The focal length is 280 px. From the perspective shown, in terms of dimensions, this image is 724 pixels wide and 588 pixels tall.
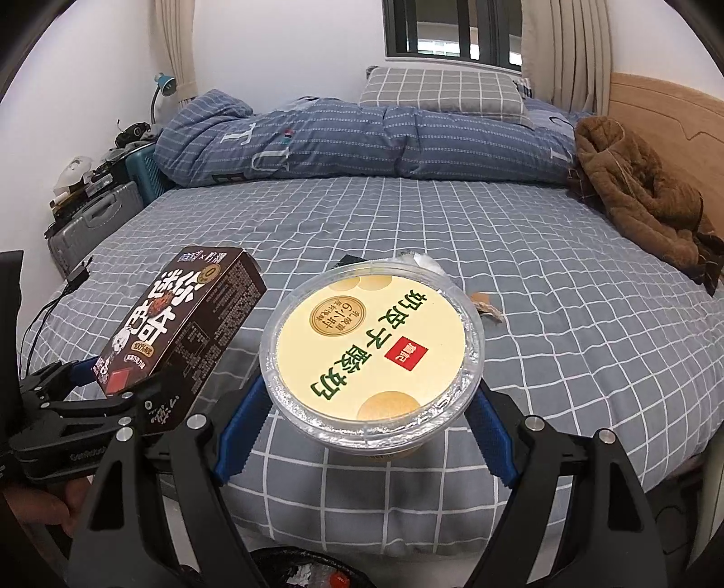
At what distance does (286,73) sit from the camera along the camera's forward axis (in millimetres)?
953

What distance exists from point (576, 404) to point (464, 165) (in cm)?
72.4

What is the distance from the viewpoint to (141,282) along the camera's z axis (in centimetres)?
40.6

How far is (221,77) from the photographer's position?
3.037 feet

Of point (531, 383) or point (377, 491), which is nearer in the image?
point (377, 491)

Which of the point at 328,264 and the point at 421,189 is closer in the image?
the point at 328,264

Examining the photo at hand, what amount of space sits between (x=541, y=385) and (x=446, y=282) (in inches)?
8.27

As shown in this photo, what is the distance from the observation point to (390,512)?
0.549 feet

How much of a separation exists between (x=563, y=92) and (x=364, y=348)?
4.856ft

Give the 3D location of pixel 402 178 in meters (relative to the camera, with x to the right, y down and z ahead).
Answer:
(0.104, -0.354, 0.793)

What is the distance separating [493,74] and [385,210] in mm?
853

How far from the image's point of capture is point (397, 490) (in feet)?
0.577

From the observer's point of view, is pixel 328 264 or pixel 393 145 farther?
pixel 393 145

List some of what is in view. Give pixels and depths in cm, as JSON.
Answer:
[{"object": "checked-sheet bed", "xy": [407, 234], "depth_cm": 48.8}]

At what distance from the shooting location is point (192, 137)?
2.661ft

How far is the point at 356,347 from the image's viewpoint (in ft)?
0.322

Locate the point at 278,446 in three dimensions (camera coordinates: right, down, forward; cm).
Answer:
(-7.5, 12.5, 19.8)

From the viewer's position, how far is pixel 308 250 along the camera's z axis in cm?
45.4
